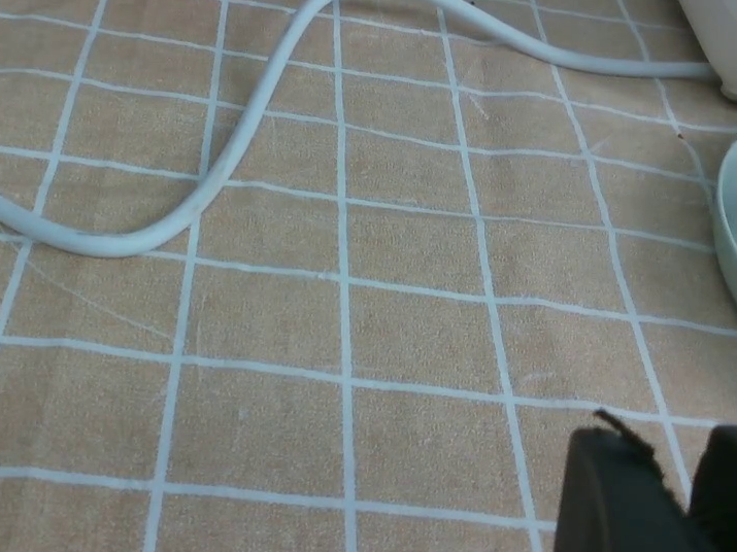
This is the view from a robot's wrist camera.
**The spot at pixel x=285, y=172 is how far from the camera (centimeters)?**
~32.0 cm

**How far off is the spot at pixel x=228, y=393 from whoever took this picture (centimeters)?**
~24.9 cm

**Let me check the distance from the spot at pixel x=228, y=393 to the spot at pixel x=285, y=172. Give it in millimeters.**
~98 mm

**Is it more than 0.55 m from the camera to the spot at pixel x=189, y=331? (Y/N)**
N

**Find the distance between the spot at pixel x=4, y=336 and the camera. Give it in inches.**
~9.4 in

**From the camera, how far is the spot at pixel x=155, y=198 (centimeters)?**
~29.2 cm

